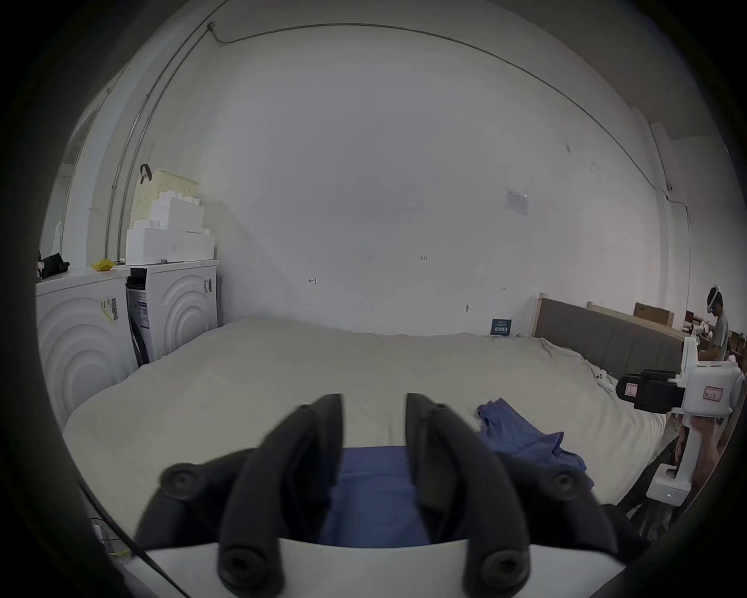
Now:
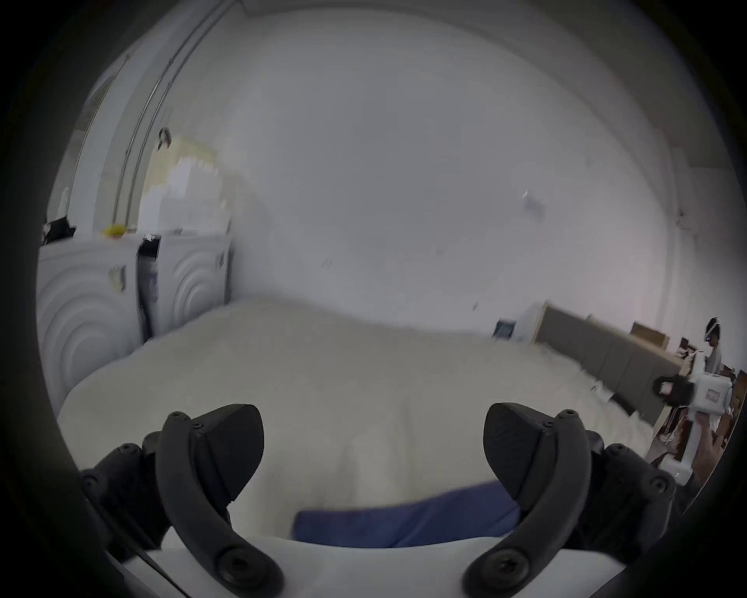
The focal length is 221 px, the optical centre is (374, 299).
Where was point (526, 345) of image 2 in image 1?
[524, 340]
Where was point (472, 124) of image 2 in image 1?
[444, 124]
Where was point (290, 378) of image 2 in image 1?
[273, 394]
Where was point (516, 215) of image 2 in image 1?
[499, 210]
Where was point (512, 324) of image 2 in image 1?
[509, 321]
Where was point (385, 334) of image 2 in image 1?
[374, 345]
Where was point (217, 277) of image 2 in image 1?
[207, 301]
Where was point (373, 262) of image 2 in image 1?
[358, 273]
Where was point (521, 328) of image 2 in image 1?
[518, 324]
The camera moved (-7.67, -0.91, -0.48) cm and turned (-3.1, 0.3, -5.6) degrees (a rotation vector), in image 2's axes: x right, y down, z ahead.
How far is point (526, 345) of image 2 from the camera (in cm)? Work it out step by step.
In image 1: (524, 340)
Lens distortion: too large to triangulate
Depth by eye ≈ 126.3 cm
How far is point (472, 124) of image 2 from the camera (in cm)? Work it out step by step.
In image 1: (444, 124)
Lens distortion: too large to triangulate
Depth by eye ≈ 108.0 cm
